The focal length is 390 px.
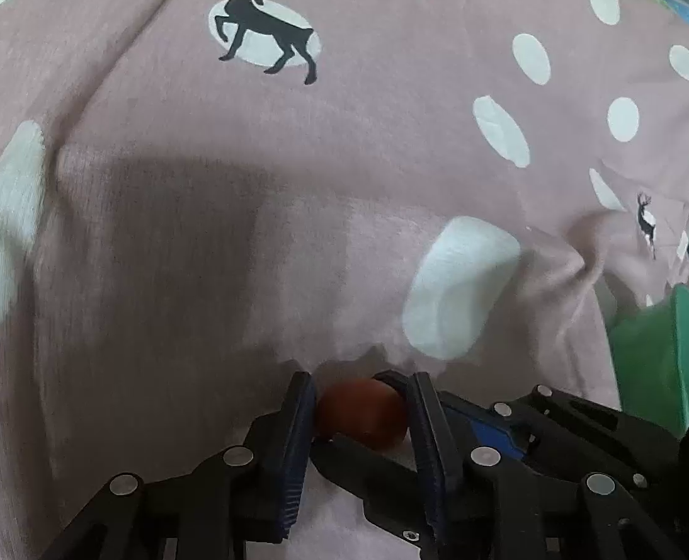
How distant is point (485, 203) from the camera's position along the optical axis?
22.4 centimetres

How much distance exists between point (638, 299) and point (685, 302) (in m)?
0.111

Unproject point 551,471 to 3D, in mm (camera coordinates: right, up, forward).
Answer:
(75, -70, 114)

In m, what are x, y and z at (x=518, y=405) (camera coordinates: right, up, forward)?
(0.064, -0.047, 0.128)

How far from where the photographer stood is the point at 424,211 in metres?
0.150

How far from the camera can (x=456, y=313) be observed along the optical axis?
0.173m

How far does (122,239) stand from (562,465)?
0.160 m

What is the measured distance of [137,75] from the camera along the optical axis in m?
0.123

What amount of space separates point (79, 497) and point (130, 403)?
0.106ft

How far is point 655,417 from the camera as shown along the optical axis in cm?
16.1

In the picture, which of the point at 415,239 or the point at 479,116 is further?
the point at 479,116

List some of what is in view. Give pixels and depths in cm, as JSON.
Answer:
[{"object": "small red tomato", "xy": [360, 417], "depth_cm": 11.0}, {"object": "green bowl", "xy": [650, 357], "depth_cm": 18.3}, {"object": "pink spotted cloth", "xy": [177, 231], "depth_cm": 10.3}]

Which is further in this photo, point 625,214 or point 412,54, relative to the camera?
point 625,214

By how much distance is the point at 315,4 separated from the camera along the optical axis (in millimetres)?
217

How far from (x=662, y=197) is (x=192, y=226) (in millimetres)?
681

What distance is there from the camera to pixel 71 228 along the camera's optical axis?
3.34 inches

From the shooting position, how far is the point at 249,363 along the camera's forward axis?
0.389 ft

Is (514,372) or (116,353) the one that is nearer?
(116,353)
